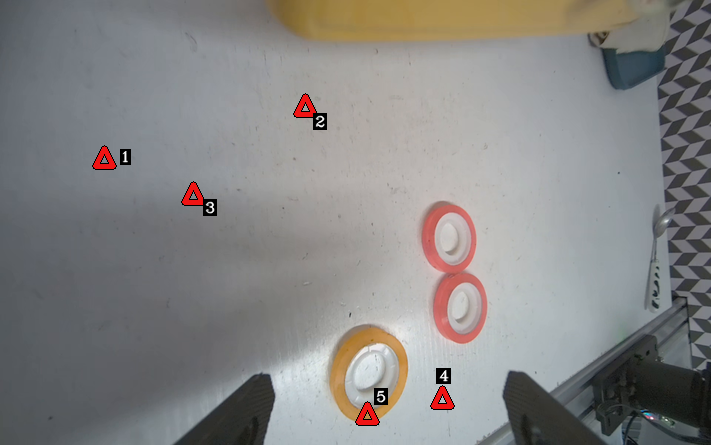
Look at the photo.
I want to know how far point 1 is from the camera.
Around 11.5cm
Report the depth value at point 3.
Around 13.1cm
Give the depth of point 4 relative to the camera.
Around 20.7cm
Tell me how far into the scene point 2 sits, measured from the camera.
Around 15.9cm
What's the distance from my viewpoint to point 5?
Around 16.9cm
